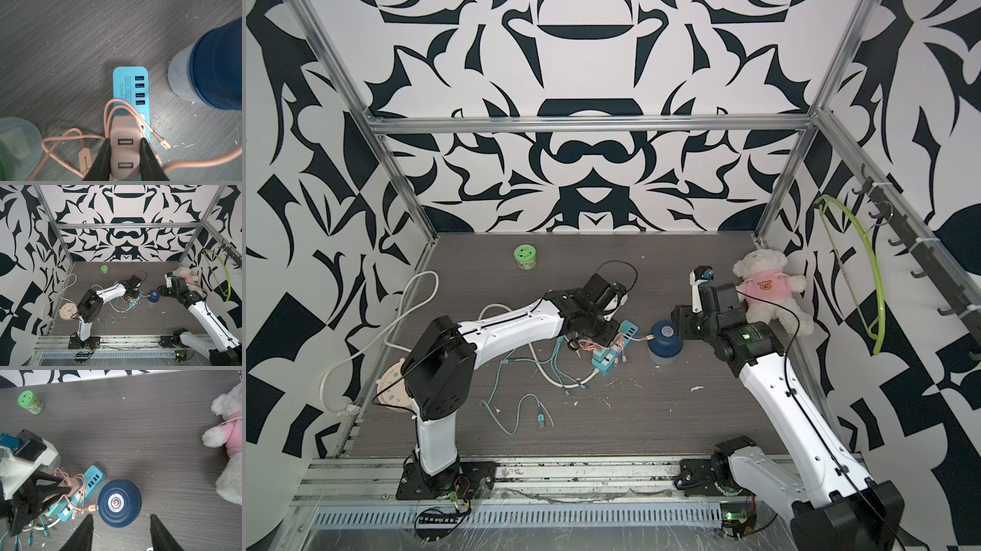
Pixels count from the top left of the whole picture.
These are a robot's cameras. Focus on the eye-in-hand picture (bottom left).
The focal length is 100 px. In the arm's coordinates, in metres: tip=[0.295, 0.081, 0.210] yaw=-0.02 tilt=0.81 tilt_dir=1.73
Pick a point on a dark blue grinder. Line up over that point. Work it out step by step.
Dark blue grinder: at (119, 503)
Spot straight below the gripper: (135, 509)
Gap right in the image ≈ -0.028 m
Gap up in the image ≈ 0.009 m
Image right, in the arm's axes = (cos(yaw), sin(yaw)) = (cos(-0.02), sin(-0.02)) = (1.000, -0.020)
Image up, in the arm's axes = (-sin(yaw), cos(yaw)) = (0.020, 1.000)
Move = gap right * image right + gap up * image up = -0.028 * (1.000, -0.020) + 0.009 * (0.020, 1.000) = (-0.028, 0.010) m
Goal = tip + move = (0.295, 0.081) + (-0.028, 0.010) = (0.267, 0.091) m
Distance to move = sqrt((-0.028)^2 + 0.010^2) = 0.030 m
Lined up already (within 0.02 m)? 0.030 >= 0.02, so no
